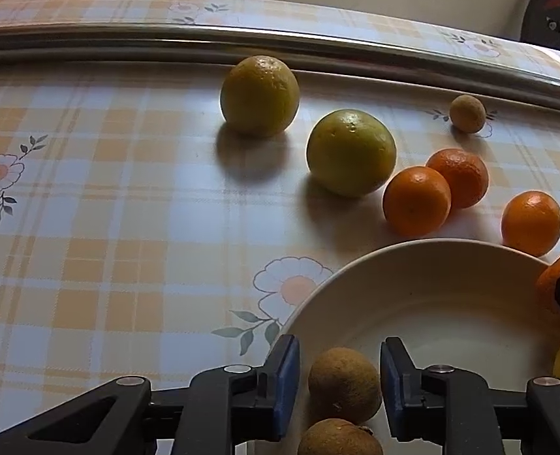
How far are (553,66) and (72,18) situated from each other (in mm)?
492

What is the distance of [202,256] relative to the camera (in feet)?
0.735

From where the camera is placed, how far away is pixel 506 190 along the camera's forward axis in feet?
0.961

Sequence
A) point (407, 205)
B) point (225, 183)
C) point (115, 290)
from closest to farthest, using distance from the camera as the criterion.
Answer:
point (115, 290)
point (407, 205)
point (225, 183)

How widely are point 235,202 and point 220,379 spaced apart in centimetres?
15.7

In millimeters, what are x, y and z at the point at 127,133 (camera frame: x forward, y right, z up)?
(273, -90, 55)

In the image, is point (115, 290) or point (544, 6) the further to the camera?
point (544, 6)

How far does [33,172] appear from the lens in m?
0.243

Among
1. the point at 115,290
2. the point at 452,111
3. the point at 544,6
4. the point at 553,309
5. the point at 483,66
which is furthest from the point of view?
the point at 544,6

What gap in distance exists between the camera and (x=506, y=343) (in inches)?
8.08

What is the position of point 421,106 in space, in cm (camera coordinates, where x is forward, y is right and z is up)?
(34.3, 10.4, 9.1)

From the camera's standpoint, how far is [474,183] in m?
0.255

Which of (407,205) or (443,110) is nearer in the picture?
(407,205)

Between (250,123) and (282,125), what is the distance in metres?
0.019

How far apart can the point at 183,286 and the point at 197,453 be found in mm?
143

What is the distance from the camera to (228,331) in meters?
0.200

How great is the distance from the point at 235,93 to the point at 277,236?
8.6 cm

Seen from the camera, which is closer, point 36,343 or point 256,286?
point 36,343

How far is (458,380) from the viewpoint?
9.5 cm

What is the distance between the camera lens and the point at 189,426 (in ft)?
0.262

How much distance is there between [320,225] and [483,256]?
0.082 m

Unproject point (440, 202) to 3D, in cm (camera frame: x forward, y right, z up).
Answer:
(23.3, 8.0, 1.3)

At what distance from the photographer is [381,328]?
20.0cm
